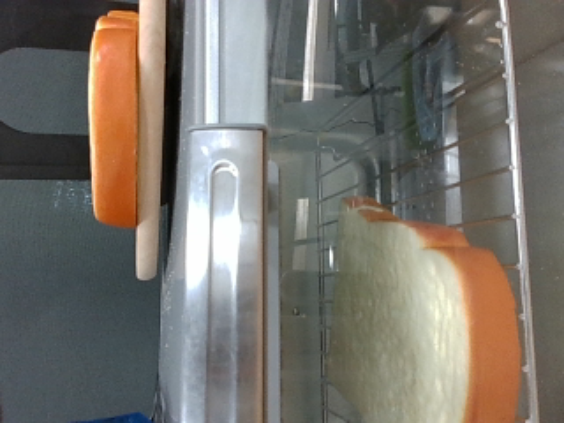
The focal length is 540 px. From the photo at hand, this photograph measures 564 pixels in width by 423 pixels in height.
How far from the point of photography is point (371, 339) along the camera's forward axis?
10.12 inches

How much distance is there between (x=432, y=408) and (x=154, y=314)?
1.180 ft

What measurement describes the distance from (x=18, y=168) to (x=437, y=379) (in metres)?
0.298

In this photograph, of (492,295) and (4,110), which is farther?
(4,110)

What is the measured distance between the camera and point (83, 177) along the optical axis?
0.372 metres

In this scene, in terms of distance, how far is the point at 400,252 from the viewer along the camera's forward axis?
0.764 ft

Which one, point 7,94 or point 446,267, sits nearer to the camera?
point 446,267

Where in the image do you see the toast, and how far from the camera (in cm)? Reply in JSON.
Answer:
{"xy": [415, 326], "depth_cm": 21.9}

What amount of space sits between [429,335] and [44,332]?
1.308 feet

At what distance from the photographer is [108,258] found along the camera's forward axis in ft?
1.619

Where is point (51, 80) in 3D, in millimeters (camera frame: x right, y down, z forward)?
(-189, -103, 430)

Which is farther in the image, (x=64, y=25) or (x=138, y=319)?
(x=138, y=319)

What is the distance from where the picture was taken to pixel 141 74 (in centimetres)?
24.1

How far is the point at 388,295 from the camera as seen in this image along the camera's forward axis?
24.1 cm

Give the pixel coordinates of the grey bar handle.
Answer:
(226, 265)

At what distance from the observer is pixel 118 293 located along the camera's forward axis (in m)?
0.502

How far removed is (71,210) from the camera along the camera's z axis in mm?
477

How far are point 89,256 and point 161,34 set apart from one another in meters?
0.302

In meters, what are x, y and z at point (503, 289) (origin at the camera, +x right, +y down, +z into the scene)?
(0.076, 0.028, 0.194)
